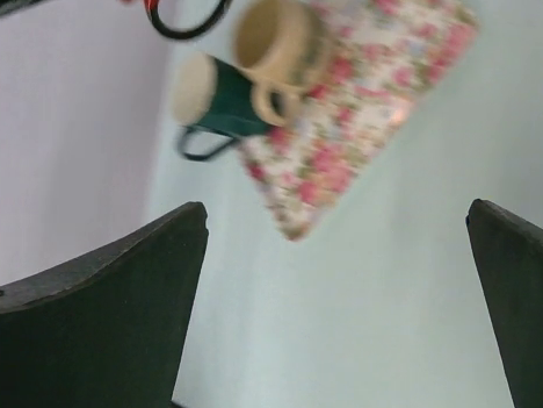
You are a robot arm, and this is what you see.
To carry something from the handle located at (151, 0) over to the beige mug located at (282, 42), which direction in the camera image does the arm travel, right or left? right
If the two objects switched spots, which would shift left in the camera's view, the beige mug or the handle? the beige mug
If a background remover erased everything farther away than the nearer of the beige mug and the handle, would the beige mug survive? no
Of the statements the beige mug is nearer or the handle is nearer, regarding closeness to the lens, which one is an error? the beige mug is nearer
